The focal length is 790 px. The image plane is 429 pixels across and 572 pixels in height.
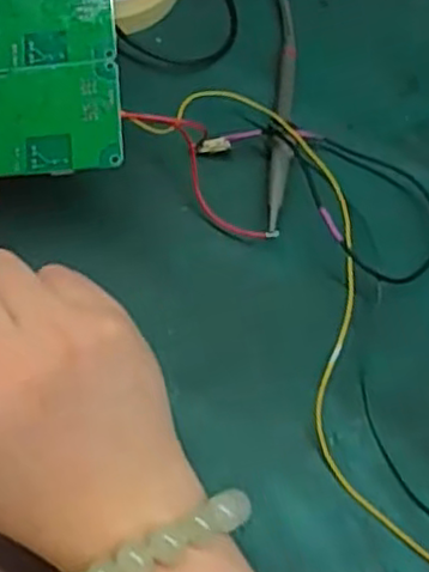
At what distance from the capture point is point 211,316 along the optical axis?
0.376 metres

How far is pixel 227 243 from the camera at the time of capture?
387 mm

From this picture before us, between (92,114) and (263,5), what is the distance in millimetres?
169

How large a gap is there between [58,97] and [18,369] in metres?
0.141

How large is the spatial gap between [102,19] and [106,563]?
22.2cm

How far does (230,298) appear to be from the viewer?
0.381 meters

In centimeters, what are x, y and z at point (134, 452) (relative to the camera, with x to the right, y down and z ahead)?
(-2.8, 5.5, 27.4)

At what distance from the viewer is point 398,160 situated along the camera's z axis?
421 millimetres

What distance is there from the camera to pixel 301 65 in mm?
439

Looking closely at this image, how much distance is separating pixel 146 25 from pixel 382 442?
10.03 inches

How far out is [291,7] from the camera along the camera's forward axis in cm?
45.7

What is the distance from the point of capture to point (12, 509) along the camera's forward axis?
0.263 metres

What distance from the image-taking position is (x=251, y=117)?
0.404 m

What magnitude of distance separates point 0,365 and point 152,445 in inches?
2.48

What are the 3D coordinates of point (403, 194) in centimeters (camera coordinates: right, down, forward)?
(9.6, -4.8, 41.1)

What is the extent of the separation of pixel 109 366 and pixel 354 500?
13.5 cm

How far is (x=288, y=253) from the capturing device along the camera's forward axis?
390 mm

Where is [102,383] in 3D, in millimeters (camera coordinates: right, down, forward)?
(-38, 32, 266)
